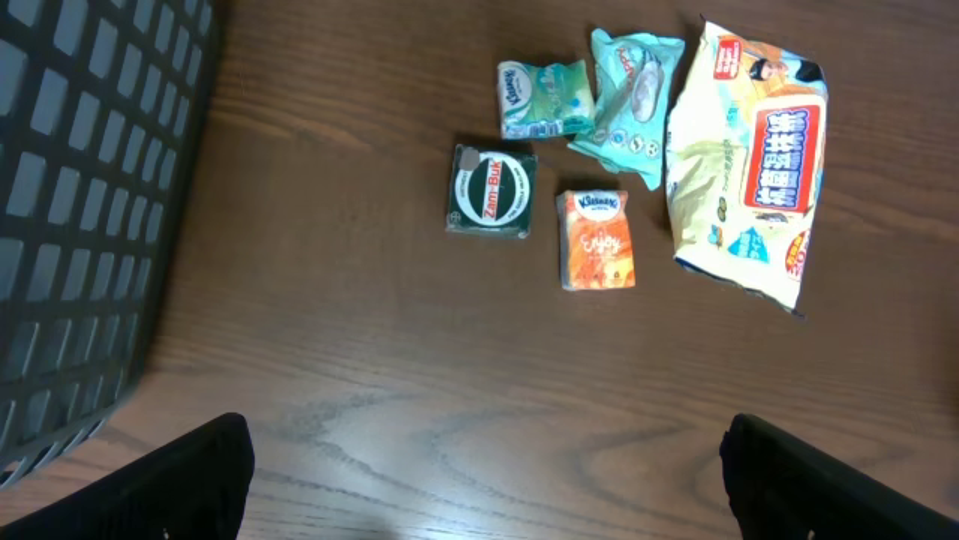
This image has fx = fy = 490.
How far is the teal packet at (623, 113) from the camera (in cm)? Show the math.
Physical size ≈ 10.8 cm
Edge pixels: (614, 171), (637, 33)
Size in pixels = √((637 - 614)² + (171 - 33)²) = 140 px
Distance from the camera = focal length · physical size / size in pixels = 490 · 10.8 / 140 = 37.8 cm
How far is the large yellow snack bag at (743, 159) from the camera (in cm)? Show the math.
Physical size ≈ 17.8 cm
Edge pixels: (719, 277), (767, 45)
Size in pixels = √((767 - 719)² + (277 - 45)²) = 237 px
Distance from the camera = focal length · physical size / size in pixels = 490 · 17.8 / 237 = 36.8 cm
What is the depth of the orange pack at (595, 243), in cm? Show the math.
Physical size ≈ 7.3 cm
Edge pixels: (593, 191), (598, 288)
Size in pixels = √((598 - 593)² + (288 - 191)²) = 97 px
Distance from the camera = focal length · physical size / size in pixels = 490 · 7.3 / 97 = 36.9 cm
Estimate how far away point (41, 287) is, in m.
0.22
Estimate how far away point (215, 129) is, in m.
0.37
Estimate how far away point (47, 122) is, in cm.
20.2
